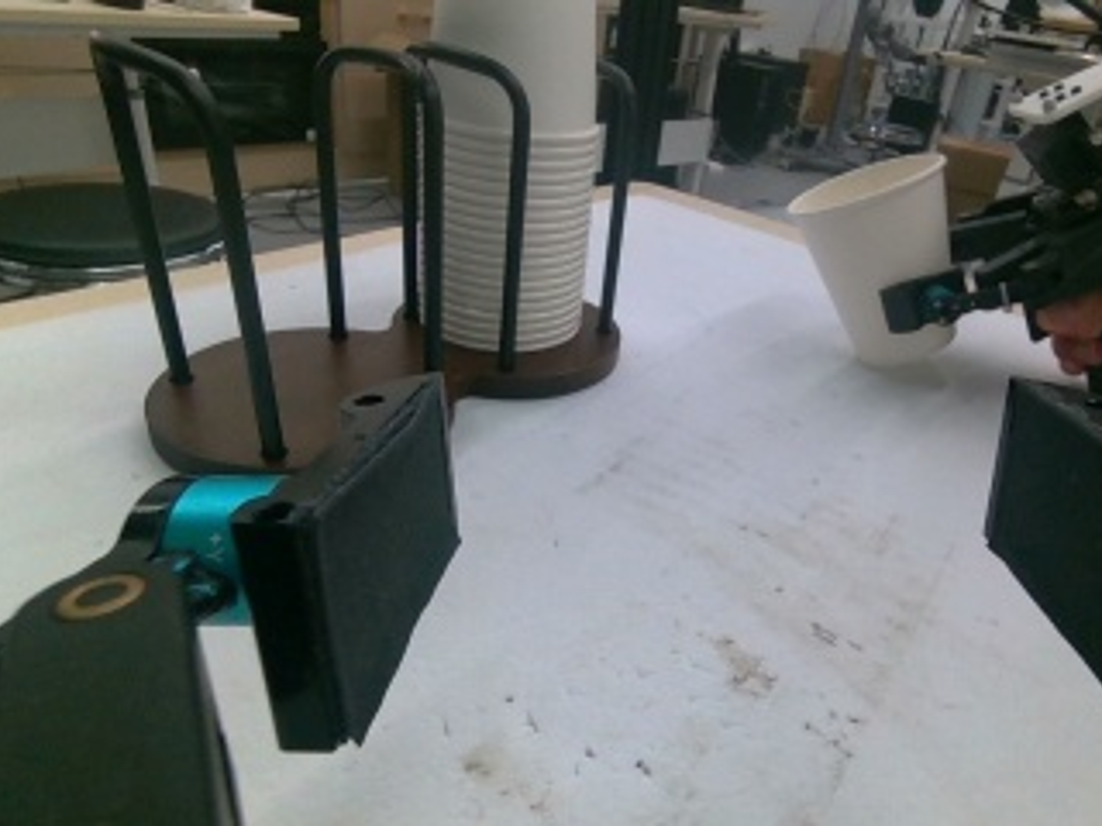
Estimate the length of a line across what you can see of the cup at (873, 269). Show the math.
True size ≈ 6.3 cm
Edges: (826, 292), (945, 235)
Size in pixels = √((945 − 826)² + (292 − 235)²) = 132 px
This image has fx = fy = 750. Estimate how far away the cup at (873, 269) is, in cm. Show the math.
Depth = focal length × true size / size in pixels = 750 × 6.3 / 132 = 35.8 cm
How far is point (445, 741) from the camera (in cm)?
17.9
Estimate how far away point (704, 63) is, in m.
2.850
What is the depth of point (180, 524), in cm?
7.7
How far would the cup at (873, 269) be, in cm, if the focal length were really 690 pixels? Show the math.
Depth = focal length × true size / size in pixels = 690 × 6.3 / 132 = 32.9 cm
